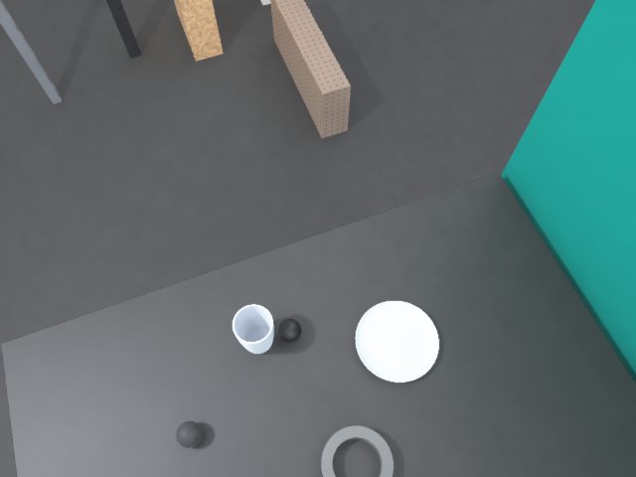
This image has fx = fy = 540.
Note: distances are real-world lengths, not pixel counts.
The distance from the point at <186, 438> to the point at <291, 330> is 23.3 cm.
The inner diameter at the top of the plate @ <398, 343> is 13.9 cm.
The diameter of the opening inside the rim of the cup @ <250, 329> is 6.0 cm.
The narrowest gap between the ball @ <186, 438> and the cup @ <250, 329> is 13.8 cm.
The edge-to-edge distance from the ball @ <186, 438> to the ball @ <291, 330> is 18.9 cm.
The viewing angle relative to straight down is 27 degrees.
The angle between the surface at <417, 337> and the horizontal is 0 degrees.
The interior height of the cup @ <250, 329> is 8.6 cm.
